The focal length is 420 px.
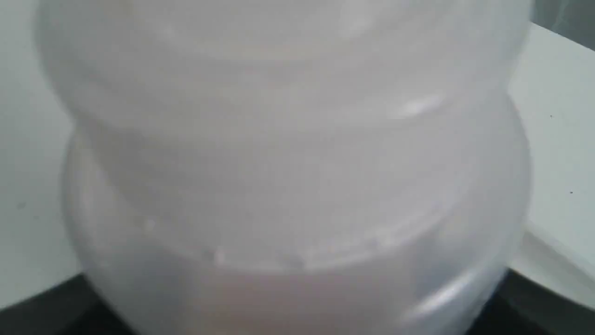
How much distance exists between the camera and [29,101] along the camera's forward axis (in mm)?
285

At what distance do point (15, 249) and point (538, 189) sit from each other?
29.8 cm

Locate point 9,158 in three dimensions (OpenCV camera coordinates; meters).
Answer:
(-0.177, 0.001, 0.256)

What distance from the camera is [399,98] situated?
29.6 cm

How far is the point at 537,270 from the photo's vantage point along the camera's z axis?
222 millimetres

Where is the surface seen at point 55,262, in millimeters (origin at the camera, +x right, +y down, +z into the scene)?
(-126, 54, 217)

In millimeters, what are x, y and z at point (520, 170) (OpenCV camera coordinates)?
(142, 8, 267)

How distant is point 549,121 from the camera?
0.950 feet

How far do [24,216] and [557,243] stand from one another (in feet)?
0.972

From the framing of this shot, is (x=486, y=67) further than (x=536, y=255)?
Yes

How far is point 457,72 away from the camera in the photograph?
31.8 cm

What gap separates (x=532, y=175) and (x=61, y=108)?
31.0 cm

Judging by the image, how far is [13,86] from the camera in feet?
0.962

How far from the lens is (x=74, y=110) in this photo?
0.279m

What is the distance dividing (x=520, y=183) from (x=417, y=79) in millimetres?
101

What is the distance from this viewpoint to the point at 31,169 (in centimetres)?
25.1

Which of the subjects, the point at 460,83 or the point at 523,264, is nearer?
the point at 523,264

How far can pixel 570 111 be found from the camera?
29.7 cm

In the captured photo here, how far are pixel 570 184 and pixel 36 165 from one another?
32.6 centimetres

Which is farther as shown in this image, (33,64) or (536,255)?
(33,64)
